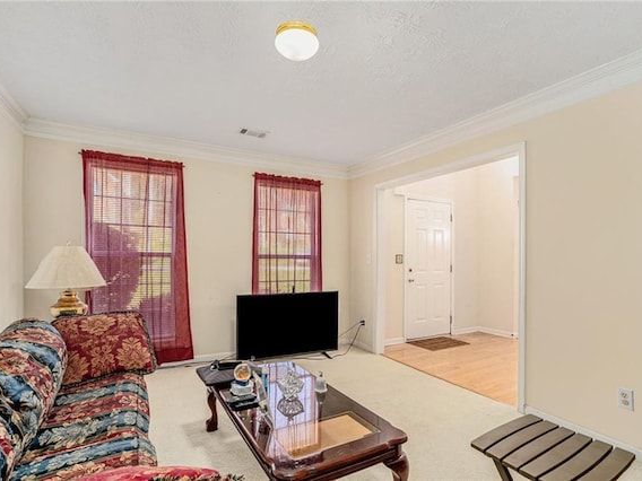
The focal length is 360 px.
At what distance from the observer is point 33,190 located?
351 centimetres

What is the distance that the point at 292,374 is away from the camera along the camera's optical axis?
236 cm

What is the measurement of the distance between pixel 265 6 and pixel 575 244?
8.33ft

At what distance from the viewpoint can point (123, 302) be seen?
3.76 metres

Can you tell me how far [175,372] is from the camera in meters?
3.84

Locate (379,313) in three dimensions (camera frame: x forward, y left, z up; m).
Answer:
(4.71, -0.77, -0.96)

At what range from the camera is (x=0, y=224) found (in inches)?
113

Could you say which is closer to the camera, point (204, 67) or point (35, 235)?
point (204, 67)

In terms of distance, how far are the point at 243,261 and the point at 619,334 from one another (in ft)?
11.9

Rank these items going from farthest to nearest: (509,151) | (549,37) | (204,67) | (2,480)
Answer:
(509,151), (204,67), (549,37), (2,480)

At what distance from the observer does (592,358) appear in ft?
7.95

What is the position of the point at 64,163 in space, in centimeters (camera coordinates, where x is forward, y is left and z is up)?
(363, 255, 77)

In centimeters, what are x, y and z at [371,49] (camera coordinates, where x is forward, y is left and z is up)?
(218, -31, 117)

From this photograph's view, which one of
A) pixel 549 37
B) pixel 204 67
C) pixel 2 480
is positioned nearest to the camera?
pixel 2 480

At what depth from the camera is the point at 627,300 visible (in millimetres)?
2261

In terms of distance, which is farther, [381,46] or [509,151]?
[509,151]

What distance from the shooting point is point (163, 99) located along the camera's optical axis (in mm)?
2961

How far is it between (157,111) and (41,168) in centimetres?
138

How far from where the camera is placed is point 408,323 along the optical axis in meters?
5.32

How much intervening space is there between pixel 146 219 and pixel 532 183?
12.2 ft

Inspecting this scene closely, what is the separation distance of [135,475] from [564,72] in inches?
122

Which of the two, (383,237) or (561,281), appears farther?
(383,237)

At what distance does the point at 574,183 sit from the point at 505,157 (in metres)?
0.65
